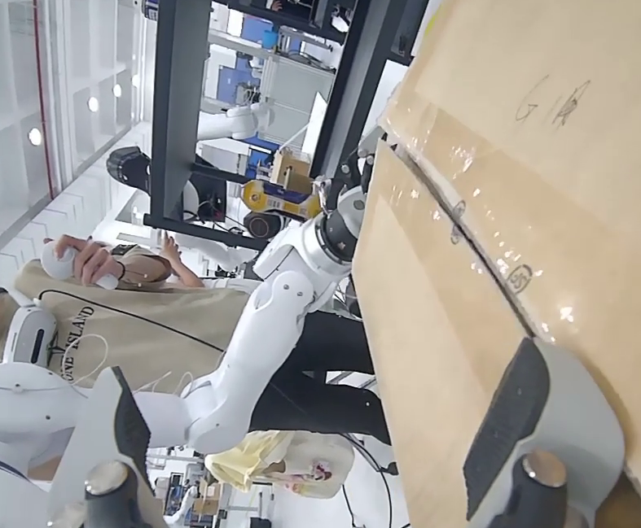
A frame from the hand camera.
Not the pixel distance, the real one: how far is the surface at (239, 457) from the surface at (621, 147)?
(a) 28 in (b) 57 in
(b) 57 in
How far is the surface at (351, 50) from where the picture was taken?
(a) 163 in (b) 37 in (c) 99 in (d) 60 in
(b) 37 in
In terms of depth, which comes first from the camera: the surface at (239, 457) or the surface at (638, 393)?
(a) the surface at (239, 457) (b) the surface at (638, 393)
(b) the surface at (638, 393)
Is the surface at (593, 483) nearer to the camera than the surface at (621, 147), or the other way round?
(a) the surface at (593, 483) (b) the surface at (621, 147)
(a) the surface at (593, 483)
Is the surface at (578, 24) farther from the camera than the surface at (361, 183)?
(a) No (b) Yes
(a) No
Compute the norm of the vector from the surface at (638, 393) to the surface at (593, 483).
1 in
